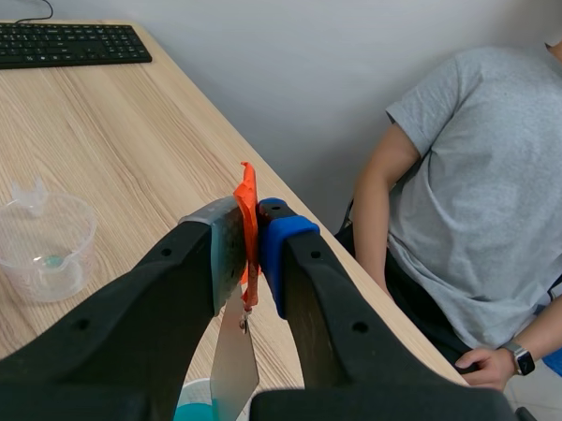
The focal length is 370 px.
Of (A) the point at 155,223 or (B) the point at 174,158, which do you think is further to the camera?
(B) the point at 174,158

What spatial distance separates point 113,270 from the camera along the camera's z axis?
434 millimetres

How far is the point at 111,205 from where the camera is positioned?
49.1 centimetres

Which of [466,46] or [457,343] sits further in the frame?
[466,46]

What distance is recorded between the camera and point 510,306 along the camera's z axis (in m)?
0.73

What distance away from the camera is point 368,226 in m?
0.77

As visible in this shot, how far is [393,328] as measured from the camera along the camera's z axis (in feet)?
1.66

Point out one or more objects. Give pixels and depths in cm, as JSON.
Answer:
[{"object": "black keyboard", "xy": [60, 44], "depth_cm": 64.8}, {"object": "small orange tag", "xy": [246, 201], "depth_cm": 11.8}]

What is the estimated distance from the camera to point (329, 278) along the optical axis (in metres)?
0.08

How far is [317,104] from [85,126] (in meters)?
0.56

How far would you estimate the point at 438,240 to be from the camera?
72.3cm

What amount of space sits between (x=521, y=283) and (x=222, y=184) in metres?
0.63

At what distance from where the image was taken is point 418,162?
80.8 centimetres

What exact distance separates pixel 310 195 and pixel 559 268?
26.23 inches

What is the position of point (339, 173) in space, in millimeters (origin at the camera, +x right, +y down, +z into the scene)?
(174, -110, 1091)

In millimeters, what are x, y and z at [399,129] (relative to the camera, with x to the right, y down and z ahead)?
(253, -173, 776)

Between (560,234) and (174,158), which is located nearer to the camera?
(174,158)

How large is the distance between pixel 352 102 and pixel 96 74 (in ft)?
1.90
